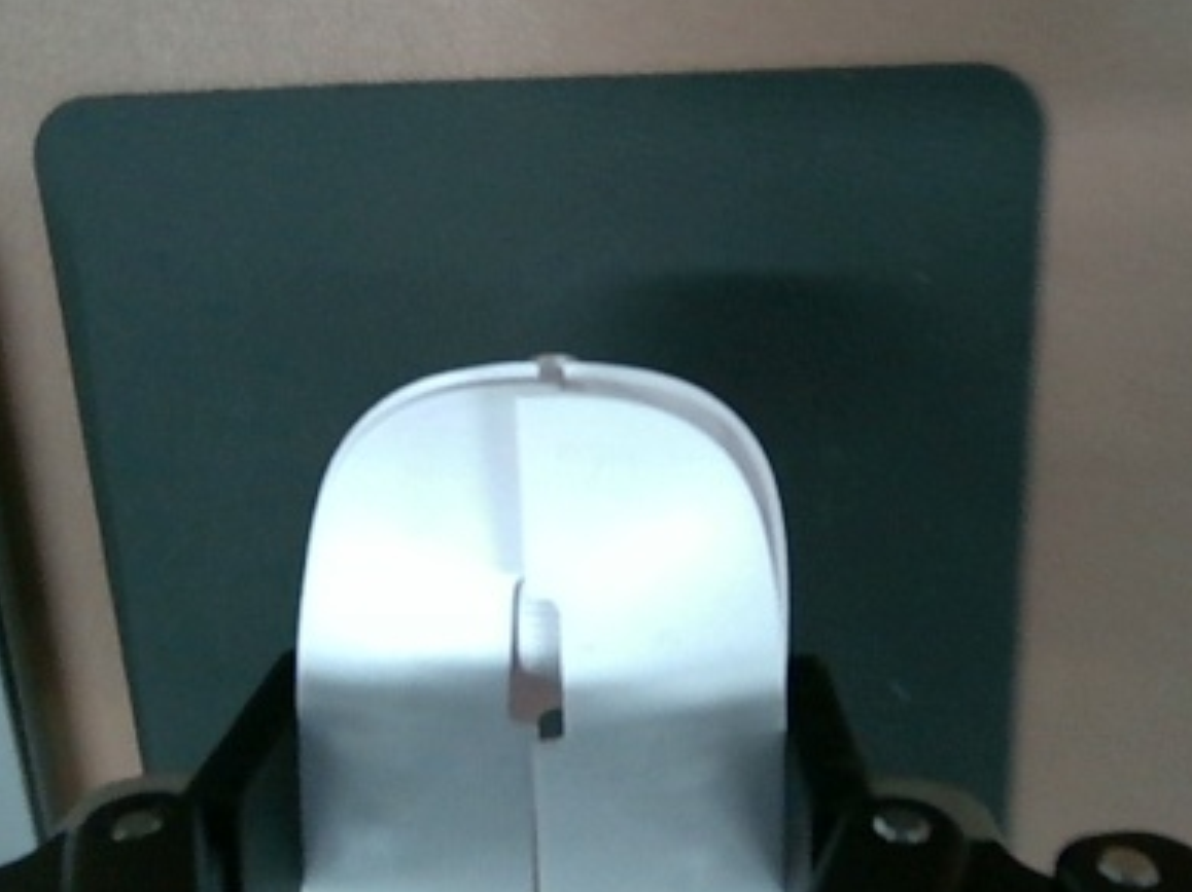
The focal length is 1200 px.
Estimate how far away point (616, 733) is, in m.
0.133
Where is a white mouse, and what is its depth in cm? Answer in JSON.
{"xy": [541, 603], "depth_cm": 13.3}
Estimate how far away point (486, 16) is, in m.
0.185
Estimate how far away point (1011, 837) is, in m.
0.215
